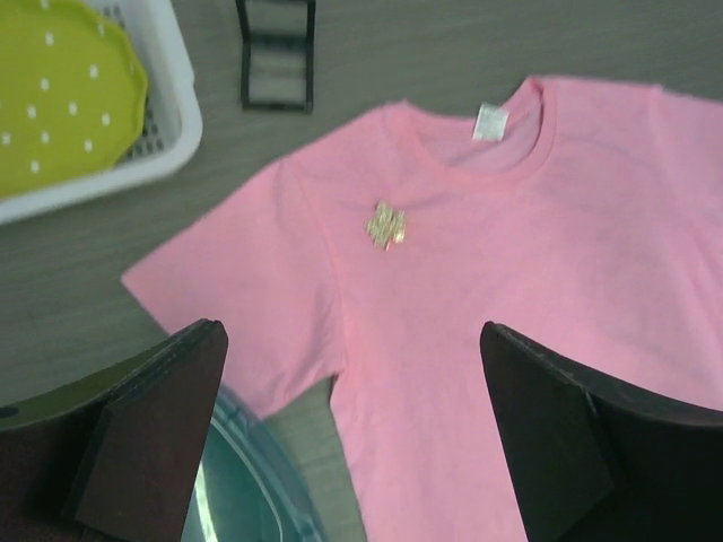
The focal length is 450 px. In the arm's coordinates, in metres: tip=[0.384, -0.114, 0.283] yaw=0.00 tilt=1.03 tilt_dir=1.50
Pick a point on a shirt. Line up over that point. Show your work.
Shirt: pixel (571, 232)
Where the gripper would land: (319, 335)
Error right in the image ≈ 0.260 m
Error up in the image ≈ 0.107 m
Image right, in the arm's axes = (cos(yaw), sin(yaw)) = (cos(0.00), sin(0.00)) = (1.000, 0.000)
Image up, in the arm's axes = (-sin(yaw), cos(yaw)) = (0.000, 1.000)
Move = error right × image right + error up × image up = 0.260 × (1.000, 0.000) + 0.107 × (0.000, 1.000) = (0.260, 0.107) m
Target = tip + move = (0.384, -0.114) + (0.260, 0.107) = (0.644, -0.007) m
Distance to move = √(0.260² + 0.107²) = 0.281 m
Lined up before moving (within 0.02 m)? 0.281 ≥ 0.02, so no
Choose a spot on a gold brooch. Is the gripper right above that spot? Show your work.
Gold brooch: pixel (385, 228)
Where the gripper would land: (319, 335)
Error right in the image ≈ 0.064 m
Error up in the image ≈ 0.104 m
Image right, in the arm's axes = (cos(yaw), sin(yaw)) = (cos(0.00), sin(0.00)) = (1.000, 0.000)
Image up, in the arm's axes = (-sin(yaw), cos(yaw)) = (0.000, 1.000)
Move = error right × image right + error up × image up = 0.064 × (1.000, 0.000) + 0.104 × (0.000, 1.000) = (0.064, 0.104) m
Target = tip + move = (0.384, -0.114) + (0.064, 0.104) = (0.448, -0.010) m
Distance to move = √(0.064² + 0.104²) = 0.122 m
Lined up (within 0.02 m)? 0.122 ≥ 0.02, so no
